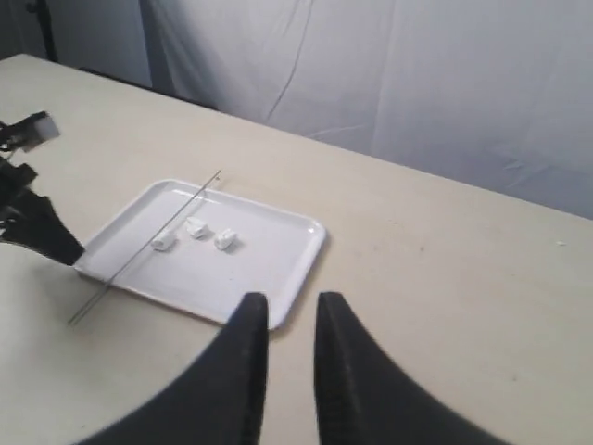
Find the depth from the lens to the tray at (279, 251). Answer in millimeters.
approx. 561 mm
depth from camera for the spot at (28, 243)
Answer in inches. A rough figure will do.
approx. 17 in
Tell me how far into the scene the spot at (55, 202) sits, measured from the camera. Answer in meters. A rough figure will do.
approx. 0.62 m
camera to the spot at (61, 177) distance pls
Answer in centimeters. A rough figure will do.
approx. 67 cm
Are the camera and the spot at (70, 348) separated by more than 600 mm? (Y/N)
N
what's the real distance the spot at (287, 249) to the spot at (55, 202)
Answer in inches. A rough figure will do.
approx. 13 in
